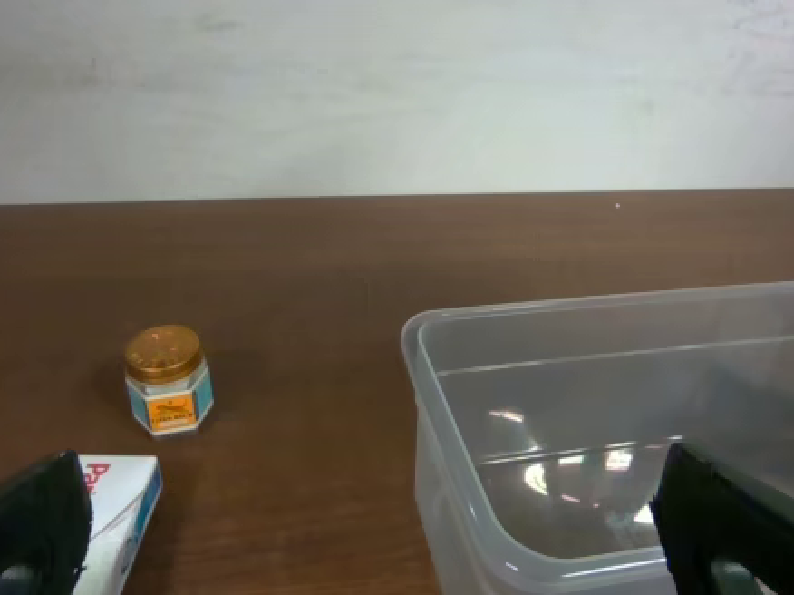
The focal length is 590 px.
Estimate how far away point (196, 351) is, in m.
0.315
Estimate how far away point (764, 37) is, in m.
0.621
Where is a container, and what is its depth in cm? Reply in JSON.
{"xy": [564, 385], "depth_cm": 29.6}
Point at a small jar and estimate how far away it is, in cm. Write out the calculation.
Position in the image: (169, 380)
Endpoints: (159, 328), (176, 431)
Span in pixels = √((176 - 159)² + (431 - 328)²) = 104 px
Physical span ≈ 5.7 cm
Distance from the camera = focal length × physical span / span in pixels = 590 × 5.7 / 104 = 32.3 cm
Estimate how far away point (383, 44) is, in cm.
56.5
